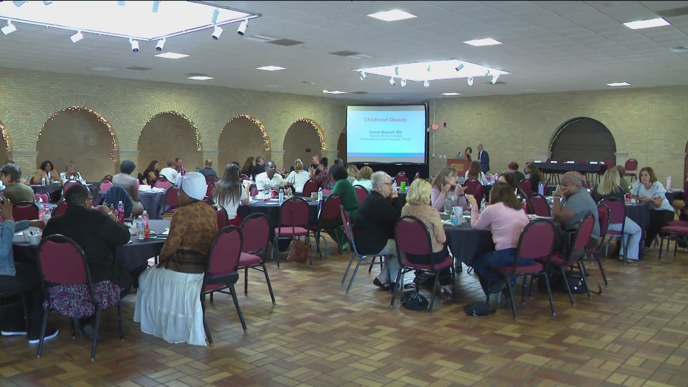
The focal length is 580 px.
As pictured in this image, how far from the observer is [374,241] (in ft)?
19.7

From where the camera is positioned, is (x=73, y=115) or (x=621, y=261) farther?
(x=73, y=115)

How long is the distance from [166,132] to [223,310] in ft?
44.5

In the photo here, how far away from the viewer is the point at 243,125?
2012cm

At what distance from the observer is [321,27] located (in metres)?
7.71

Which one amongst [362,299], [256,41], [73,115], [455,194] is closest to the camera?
[362,299]

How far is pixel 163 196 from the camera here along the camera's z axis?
10625mm

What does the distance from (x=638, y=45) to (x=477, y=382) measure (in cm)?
741

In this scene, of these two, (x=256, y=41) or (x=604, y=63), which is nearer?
(x=256, y=41)

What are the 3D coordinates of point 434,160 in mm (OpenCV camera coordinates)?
(3326, -1201, 21109)

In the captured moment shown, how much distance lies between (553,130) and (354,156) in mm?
6414

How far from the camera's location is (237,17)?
23.6 feet

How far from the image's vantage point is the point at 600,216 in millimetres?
6555

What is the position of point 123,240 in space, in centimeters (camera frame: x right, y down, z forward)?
(-167, 36, 435)

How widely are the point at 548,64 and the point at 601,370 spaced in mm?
8615

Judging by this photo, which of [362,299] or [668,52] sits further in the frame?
[668,52]

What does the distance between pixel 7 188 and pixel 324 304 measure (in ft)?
13.8

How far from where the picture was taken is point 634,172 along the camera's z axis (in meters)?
16.9

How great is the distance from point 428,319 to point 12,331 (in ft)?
11.8

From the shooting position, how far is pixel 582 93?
1772cm

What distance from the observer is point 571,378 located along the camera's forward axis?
3.92 meters

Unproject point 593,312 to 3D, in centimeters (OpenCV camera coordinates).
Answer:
(238, 114, 552)

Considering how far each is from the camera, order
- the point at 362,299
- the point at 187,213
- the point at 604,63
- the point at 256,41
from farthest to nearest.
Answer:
1. the point at 604,63
2. the point at 256,41
3. the point at 362,299
4. the point at 187,213
